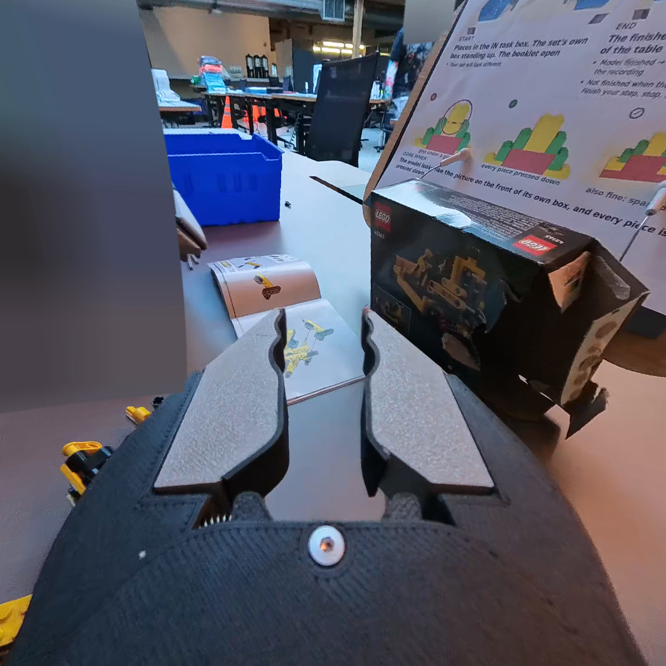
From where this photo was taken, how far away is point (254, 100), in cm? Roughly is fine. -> 449 centimetres
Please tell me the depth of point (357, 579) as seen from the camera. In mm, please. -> 45 millimetres
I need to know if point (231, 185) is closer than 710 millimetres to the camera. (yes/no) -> Yes
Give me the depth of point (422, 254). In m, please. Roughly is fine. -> 0.22 metres
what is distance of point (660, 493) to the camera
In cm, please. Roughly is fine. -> 18 centimetres
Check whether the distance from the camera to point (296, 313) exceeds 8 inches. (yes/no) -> Yes
